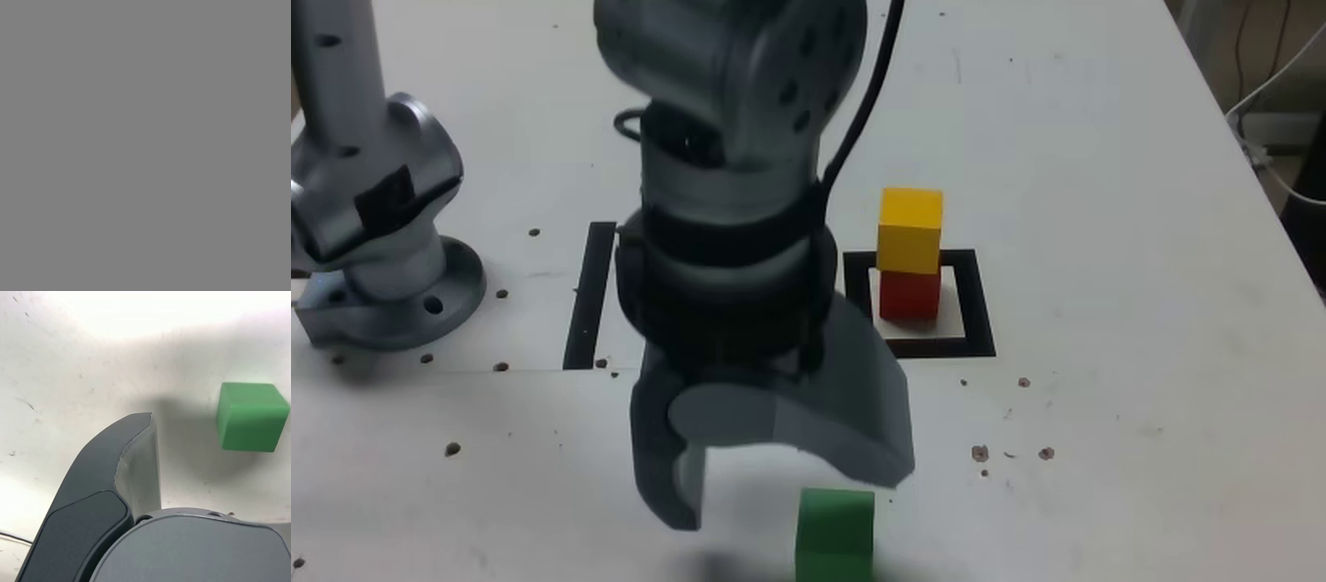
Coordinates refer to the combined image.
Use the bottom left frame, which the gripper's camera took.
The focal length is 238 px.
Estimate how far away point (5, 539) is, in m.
0.382
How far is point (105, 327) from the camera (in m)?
0.175
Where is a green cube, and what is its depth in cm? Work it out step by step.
Pixel: (251, 416)
Endpoints: (217, 415), (287, 418)
Size in pixels = √((287 − 217)² + (418 − 415)²) = 70 px
Real size ≈ 5.1 cm
Depth = focal length × real size ÷ size in pixels = 238 × 5.1 ÷ 70 = 17.3 cm
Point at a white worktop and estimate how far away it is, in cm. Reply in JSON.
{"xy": [69, 364], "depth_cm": 19.5}
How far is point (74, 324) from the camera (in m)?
0.176
